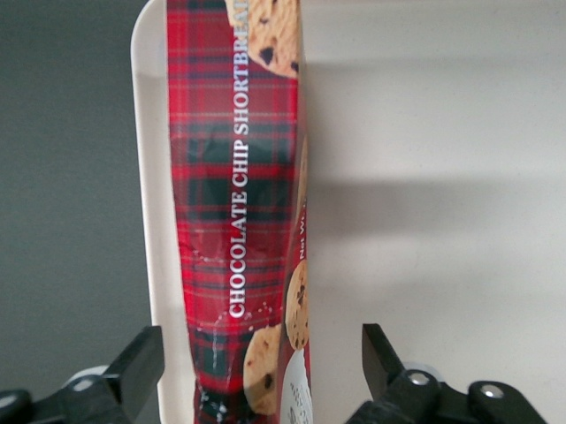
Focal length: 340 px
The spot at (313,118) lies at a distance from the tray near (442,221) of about 9.0cm.
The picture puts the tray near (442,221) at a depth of 18.8cm.
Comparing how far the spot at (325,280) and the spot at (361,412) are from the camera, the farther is the spot at (325,280).
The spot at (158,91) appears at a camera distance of 18.5cm.
